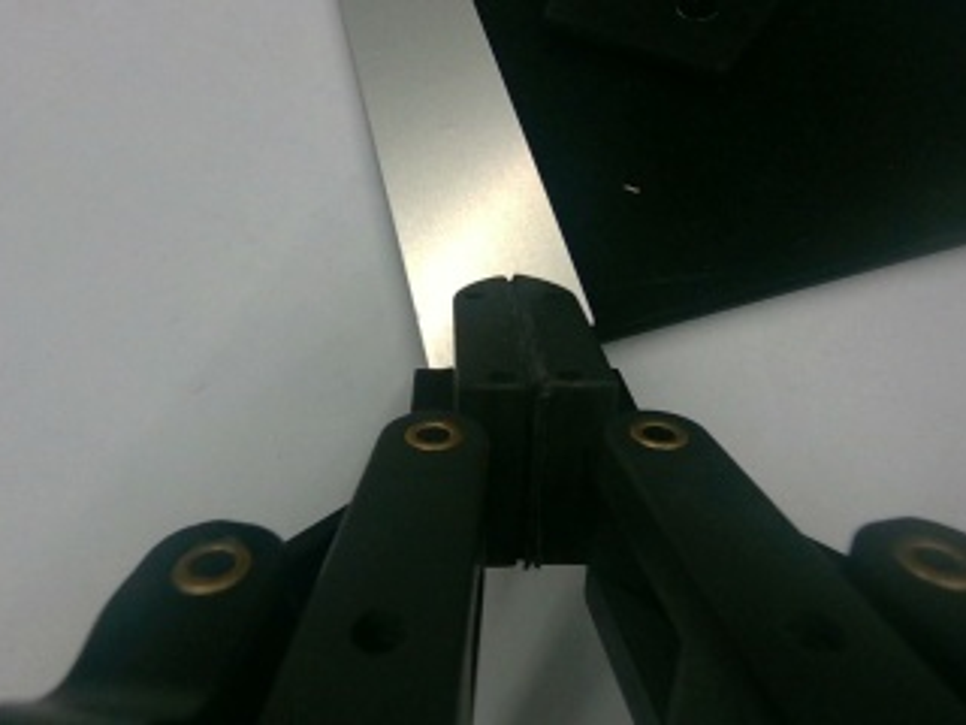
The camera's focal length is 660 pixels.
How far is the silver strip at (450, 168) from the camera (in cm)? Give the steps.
Physical span ≈ 2.8 cm
Opposite edges: (385, 185), (526, 150)
Apparent span = √((526 - 385)² + (185 - 150)²) = 145 px
Distance = focal length · physical span / apparent span = 660 · 2.8 / 145 = 12.7 cm
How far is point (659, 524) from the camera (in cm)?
6.1
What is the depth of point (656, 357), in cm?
11.1
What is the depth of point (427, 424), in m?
0.076
